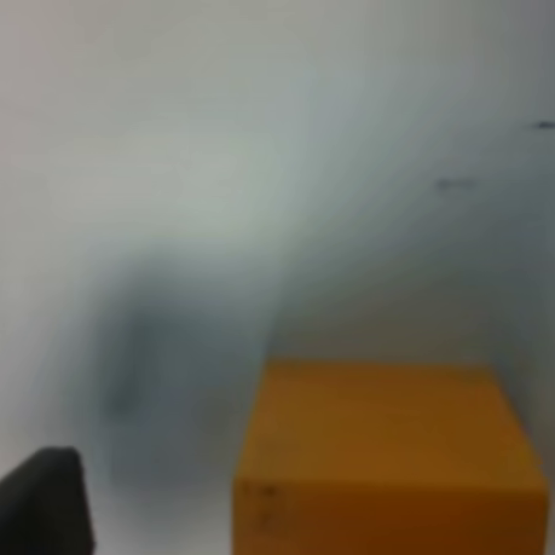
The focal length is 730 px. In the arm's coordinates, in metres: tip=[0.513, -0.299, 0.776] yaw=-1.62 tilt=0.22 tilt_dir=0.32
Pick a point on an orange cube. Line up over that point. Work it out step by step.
Orange cube: pixel (391, 473)
Going straight down, the gripper lands at: (323, 474)
Error right in the image: about 0.009 m
Error up in the image: about 0.009 m
Image right, in the arm's axes = (cos(yaw), sin(yaw)) = (cos(-1.62), sin(-1.62)) = (-0.049, -0.999)
Image up, in the arm's axes = (-sin(yaw), cos(yaw)) = (0.999, -0.049)
Move = error right * image right + error up * image up = 0.009 * (-0.049, -0.999) + 0.009 * (0.999, -0.049) = (0.009, -0.009) m
Goal = tip + move = (0.513, -0.299) + (0.009, -0.009) = (0.522, -0.308) m
Length of the move = sqrt(0.009^2 + (-0.009)^2) = 0.013 m
Lined up before moving (within 0.02 m)? 0.013 < 0.02, so yes
